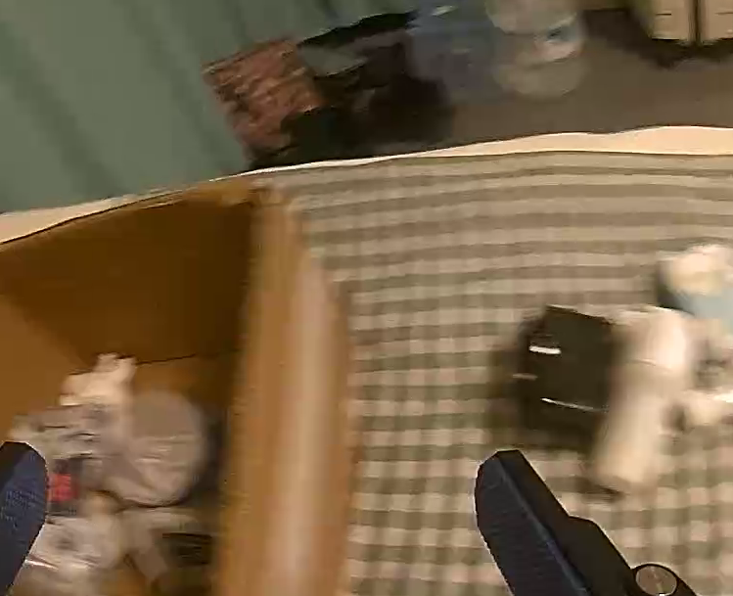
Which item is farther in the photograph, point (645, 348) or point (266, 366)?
point (645, 348)

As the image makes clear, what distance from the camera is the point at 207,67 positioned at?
1514 mm

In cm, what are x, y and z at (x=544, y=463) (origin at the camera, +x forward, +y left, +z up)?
(31.0, -9.9, -8.9)

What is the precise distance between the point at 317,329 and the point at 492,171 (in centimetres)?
21.2

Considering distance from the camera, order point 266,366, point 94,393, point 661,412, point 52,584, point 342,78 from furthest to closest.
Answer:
point 342,78
point 94,393
point 661,412
point 52,584
point 266,366

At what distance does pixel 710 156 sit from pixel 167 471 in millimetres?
414

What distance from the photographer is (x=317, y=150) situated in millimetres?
1465

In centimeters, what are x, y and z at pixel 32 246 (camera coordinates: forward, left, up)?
(31.4, 19.5, 3.1)

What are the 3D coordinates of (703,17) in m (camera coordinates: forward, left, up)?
(1.299, -0.931, 0.720)

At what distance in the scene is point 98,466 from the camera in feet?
0.949

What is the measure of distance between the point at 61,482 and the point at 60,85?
2.821 feet

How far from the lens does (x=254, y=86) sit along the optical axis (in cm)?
155.8

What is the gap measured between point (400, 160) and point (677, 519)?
1.048 ft

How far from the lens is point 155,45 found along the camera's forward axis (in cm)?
115.9

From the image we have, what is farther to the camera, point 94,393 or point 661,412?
point 94,393

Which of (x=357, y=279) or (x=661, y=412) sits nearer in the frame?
(x=661, y=412)

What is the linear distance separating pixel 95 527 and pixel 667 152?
442 millimetres

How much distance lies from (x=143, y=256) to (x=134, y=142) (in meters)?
0.880

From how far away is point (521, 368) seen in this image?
1.025ft

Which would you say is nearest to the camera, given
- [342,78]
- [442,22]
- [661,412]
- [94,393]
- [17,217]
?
[661,412]

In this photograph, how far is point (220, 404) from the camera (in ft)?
1.224

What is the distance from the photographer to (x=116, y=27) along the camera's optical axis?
3.420 feet

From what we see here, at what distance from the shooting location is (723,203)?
0.362m
